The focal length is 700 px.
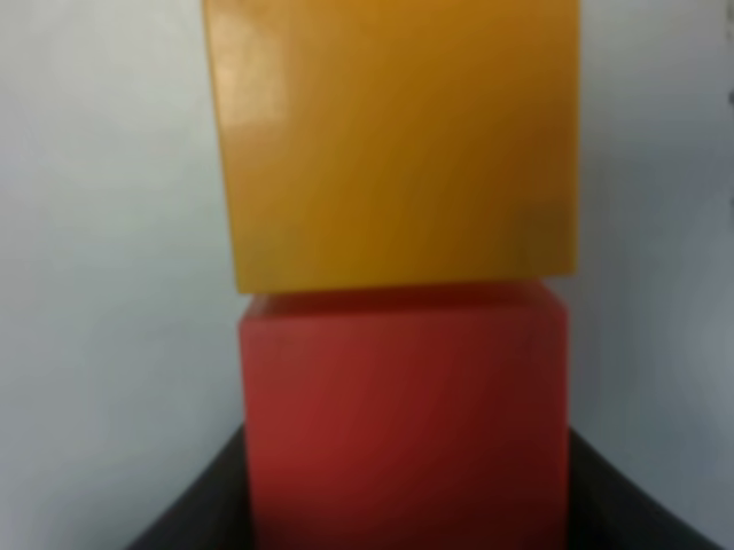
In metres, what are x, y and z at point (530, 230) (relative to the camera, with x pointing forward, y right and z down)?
(0.089, 0.020, -0.006)

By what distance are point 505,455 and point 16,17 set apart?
3.75 inches

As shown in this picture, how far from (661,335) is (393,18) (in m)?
0.073

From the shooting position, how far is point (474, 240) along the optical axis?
0.089 metres

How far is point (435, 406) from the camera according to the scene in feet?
0.293

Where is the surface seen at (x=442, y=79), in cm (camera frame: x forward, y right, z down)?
(8.3, 0.9, -2.3)

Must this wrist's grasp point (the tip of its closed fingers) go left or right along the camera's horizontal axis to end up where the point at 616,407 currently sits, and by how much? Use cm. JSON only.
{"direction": "right", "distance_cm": 4.1}

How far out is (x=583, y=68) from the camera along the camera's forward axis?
11.0 cm

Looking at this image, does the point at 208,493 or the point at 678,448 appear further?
the point at 678,448

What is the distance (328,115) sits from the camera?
0.084 meters

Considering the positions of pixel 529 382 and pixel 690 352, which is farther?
pixel 690 352

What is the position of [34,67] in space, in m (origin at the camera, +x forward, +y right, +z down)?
(0.107, -0.051, -0.032)

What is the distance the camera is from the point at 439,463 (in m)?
0.091

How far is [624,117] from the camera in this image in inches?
4.39

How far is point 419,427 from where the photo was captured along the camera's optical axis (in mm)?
90

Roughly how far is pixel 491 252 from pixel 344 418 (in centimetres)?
2.8

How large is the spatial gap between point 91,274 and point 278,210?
1.75 inches

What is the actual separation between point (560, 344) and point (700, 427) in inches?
2.06

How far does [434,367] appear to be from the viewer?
89mm

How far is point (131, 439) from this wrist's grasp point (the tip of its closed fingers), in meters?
0.043

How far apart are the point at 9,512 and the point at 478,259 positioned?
0.316ft

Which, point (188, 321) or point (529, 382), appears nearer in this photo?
point (529, 382)

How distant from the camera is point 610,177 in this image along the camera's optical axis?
114 millimetres

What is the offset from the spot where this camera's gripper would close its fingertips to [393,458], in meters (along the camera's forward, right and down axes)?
(-0.030, 0.001, -0.006)
